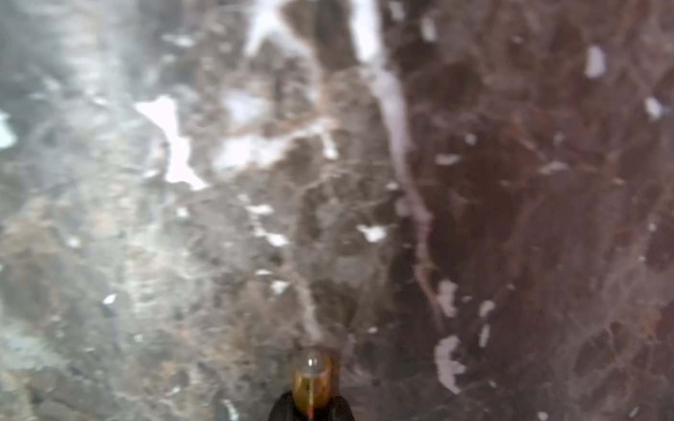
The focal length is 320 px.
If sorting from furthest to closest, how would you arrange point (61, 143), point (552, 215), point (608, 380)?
point (608, 380)
point (552, 215)
point (61, 143)

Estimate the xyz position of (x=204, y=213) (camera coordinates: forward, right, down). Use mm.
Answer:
(72, -31, 1)

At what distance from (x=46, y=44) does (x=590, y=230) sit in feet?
0.434

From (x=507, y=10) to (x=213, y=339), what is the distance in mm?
99

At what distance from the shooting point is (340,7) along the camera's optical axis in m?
0.067

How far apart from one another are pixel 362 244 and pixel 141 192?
0.175 feet

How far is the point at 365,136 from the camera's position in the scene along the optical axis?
7.5 cm

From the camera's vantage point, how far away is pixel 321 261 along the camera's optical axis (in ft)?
0.266

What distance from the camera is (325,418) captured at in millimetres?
87

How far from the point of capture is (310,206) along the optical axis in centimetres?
7.7

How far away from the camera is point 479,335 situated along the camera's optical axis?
9.7 cm

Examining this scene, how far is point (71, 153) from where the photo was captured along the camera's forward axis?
0.064 meters

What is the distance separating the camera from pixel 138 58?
62 mm

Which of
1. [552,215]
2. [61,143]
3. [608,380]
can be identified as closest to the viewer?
[61,143]

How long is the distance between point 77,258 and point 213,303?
0.033 m

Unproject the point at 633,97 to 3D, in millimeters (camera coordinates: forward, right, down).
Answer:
(84, 68, -24)

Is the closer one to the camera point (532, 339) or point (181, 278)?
point (181, 278)

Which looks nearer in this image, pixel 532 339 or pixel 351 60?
pixel 351 60

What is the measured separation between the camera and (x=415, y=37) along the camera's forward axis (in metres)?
0.071

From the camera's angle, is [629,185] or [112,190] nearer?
[112,190]

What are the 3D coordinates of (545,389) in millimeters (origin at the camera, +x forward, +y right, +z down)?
(108, 67, 54)

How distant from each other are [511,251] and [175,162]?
0.087m

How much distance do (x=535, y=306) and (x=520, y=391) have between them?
0.098ft
